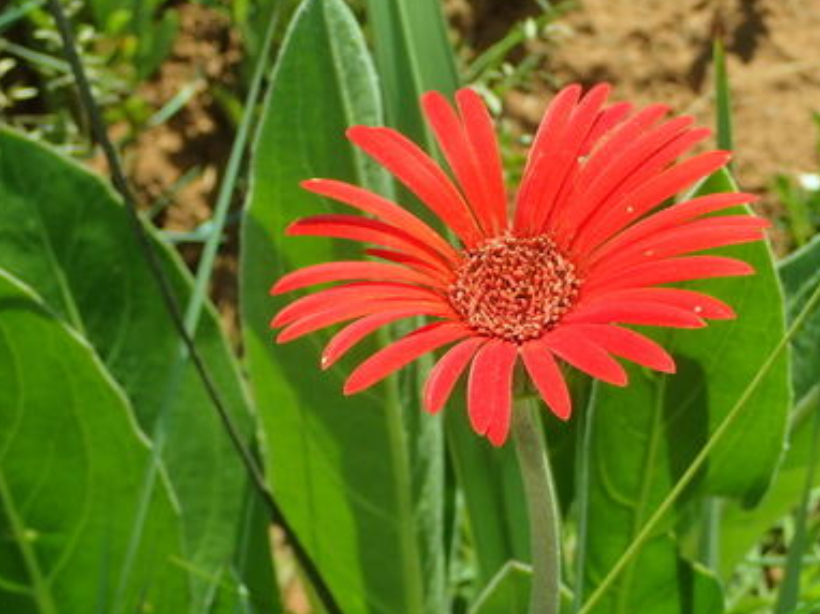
### Compute the norm of the vector from the surface at (x=301, y=147) to the red gerbera flower at (x=526, y=254).
approx. 7.8 centimeters

### How much distance separates the camera from the red petal at (x=361, y=312)?
approx. 32.7 centimeters

### Compared with the flower center disc at (x=514, y=288), is the surface at (x=690, y=591) farther from the camera? (yes/no)
yes

### is the camera less than 60 centimeters away from the red gerbera flower at (x=526, y=254)
(yes/no)
yes

### From where this photo was taken, how far away is the surface at (x=301, y=147)?
approx. 43.0 centimeters

### Work out how far the surface at (x=610, y=484) is from the camera's viewpoint.
approx. 43.1 centimeters

### At what distance from the camera does the surface at (x=396, y=580) appear?
approx. 45.6 centimeters

### Estimate, in the real 3D scene, the distance from the red petal at (x=361, y=312) to the flower center disc at (x=514, y=288).
approx. 4.5 centimeters

